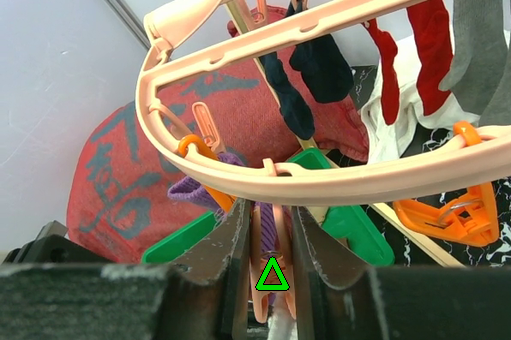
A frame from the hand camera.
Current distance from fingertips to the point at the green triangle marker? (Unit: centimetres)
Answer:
2.9 centimeters
